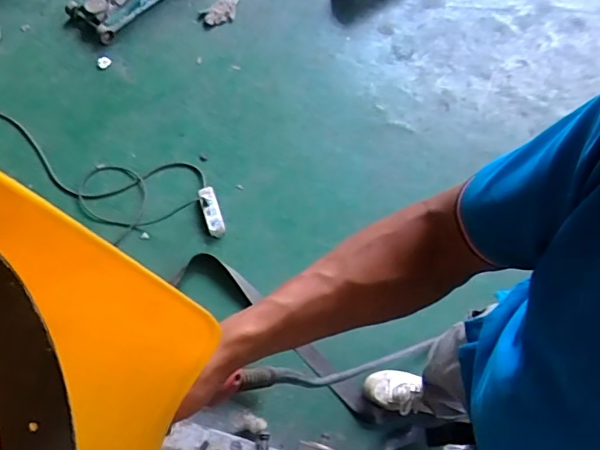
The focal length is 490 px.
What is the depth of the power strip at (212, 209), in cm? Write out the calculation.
Edges: (203, 187), (219, 238)
Real span ~ 17.9 cm
Apparent span = sqrt((219 - 203)**2 + (238 - 187)**2) = 53 px
Distance = focal length * real span / apparent span = 490 * 17.9 / 53 = 165.5 cm
